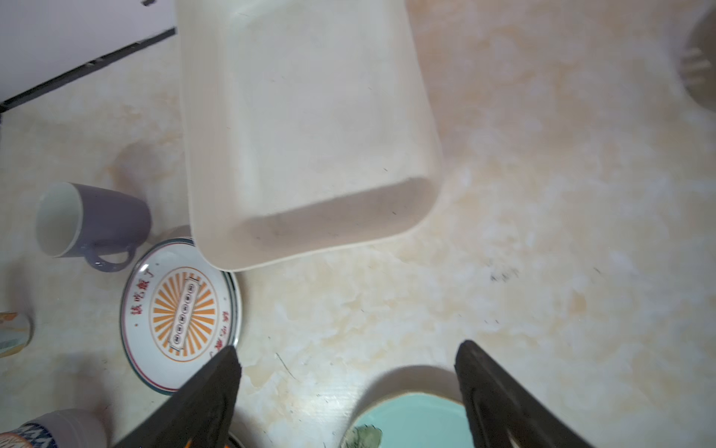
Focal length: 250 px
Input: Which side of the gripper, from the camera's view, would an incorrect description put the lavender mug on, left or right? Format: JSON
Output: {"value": "right"}
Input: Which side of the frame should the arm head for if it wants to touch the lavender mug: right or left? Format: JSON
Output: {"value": "left"}
